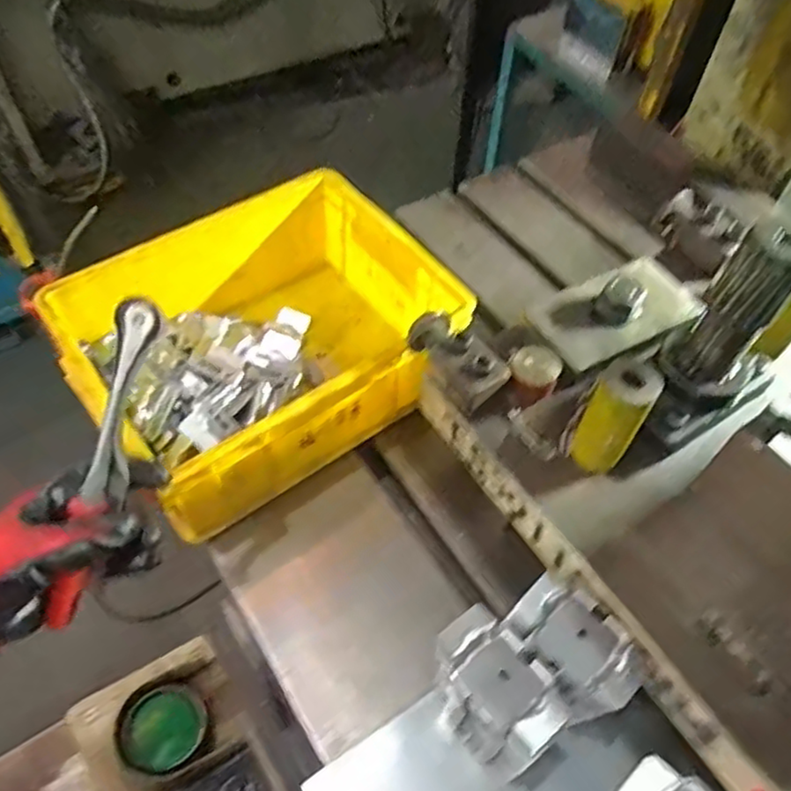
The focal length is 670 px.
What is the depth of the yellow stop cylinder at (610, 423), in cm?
49.5
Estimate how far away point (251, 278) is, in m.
0.604
